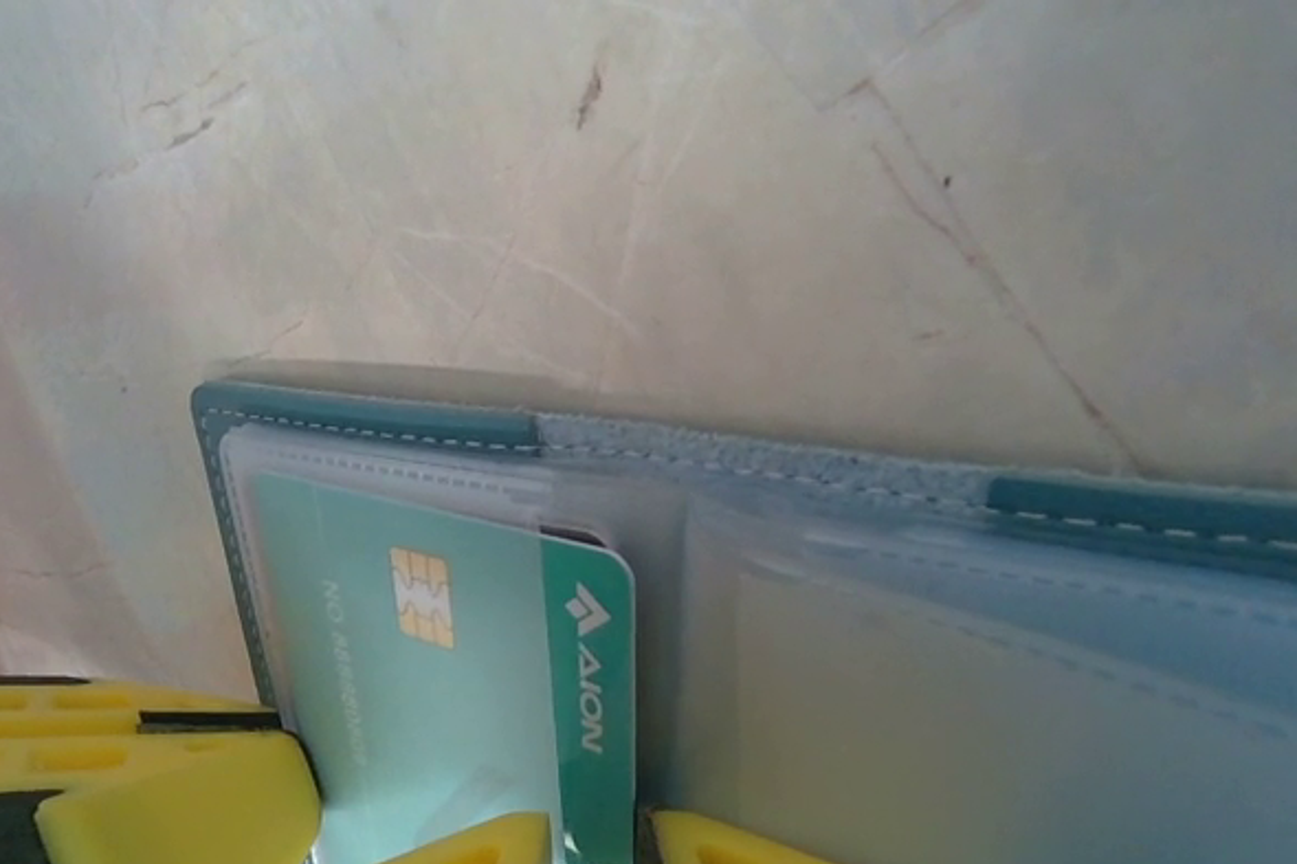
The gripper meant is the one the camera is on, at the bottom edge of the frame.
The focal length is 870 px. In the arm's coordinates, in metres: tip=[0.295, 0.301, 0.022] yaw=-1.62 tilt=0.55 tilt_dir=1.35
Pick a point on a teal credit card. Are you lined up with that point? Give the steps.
Teal credit card: at (449, 654)
Where the gripper would land: (598, 855)
Offset right in the picture ≈ -0.019 m
Offset up in the picture ≈ 0.020 m
Picture right, in the arm's axes = (cos(yaw), sin(yaw)) = (cos(-1.62), sin(-1.62)) = (-0.049, -0.999)
Picture up, in the arm's axes = (-sin(yaw), cos(yaw)) = (0.999, -0.049)
Move = offset right × picture right + offset up × picture up = -0.019 × (-0.049, -0.999) + 0.020 × (0.999, -0.049) = (0.021, 0.018) m
Target = tip + move = (0.295, 0.301) + (0.021, 0.018) = (0.316, 0.319) m
Length of the move = √(0.021² + 0.018²) = 0.028 m
Lined up (within 0.02 m)? 0.028 ≥ 0.02, so no
